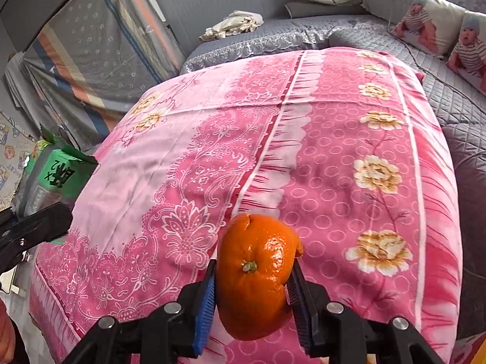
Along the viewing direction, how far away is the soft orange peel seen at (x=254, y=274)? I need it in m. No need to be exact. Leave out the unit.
0.09
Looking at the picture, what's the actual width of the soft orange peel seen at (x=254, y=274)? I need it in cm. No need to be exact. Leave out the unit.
3
